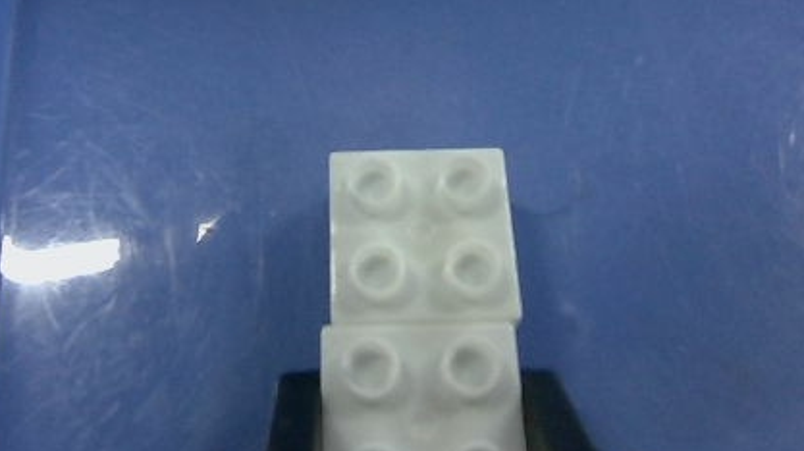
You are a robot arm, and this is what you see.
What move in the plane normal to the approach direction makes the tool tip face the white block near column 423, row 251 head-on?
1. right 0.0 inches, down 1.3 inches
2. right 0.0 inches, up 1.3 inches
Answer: 2
